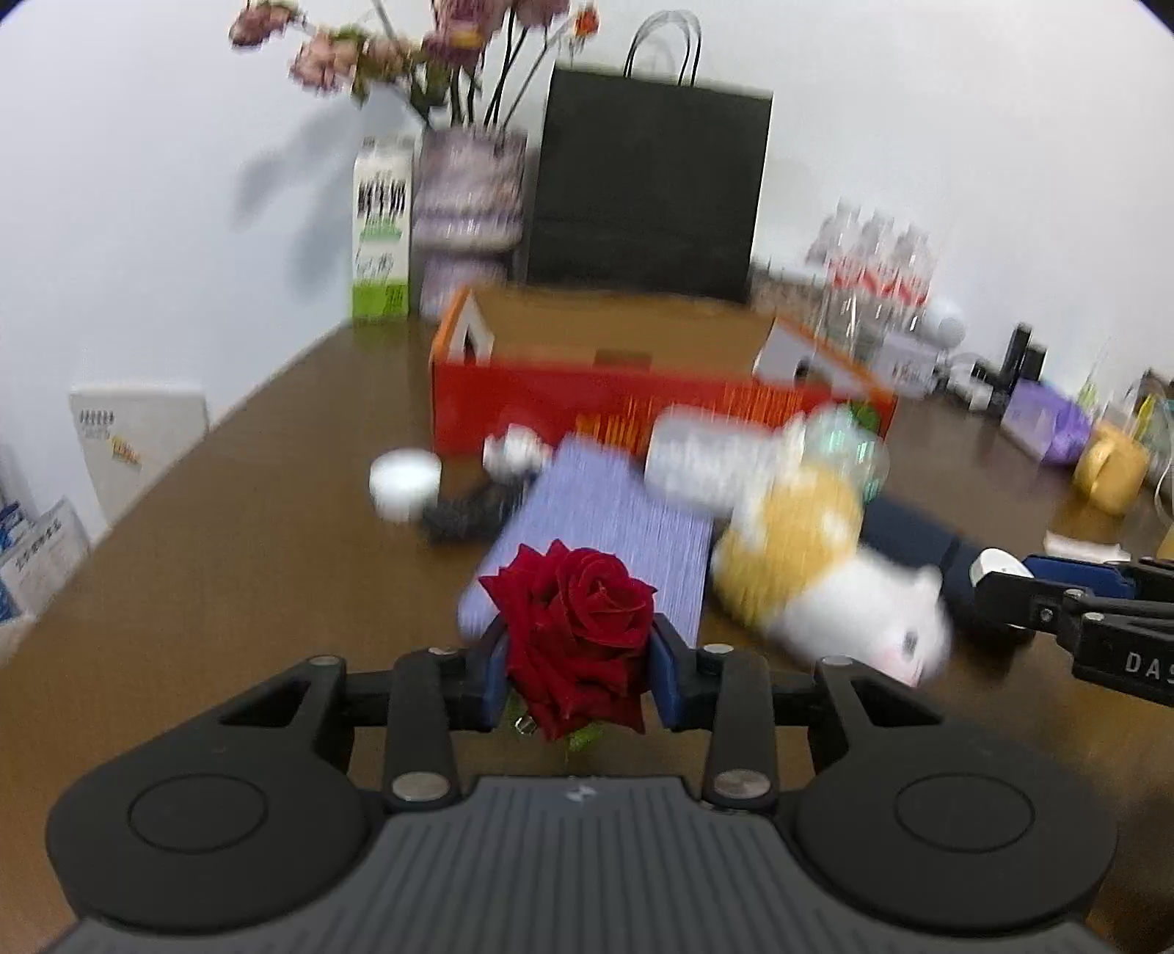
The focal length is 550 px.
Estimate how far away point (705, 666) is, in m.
0.103
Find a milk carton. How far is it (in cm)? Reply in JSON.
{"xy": [381, 203], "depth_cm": 55.9}
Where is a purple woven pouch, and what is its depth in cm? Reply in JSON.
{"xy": [588, 498], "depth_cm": 26.8}
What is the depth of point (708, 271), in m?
0.591
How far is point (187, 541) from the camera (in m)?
0.246
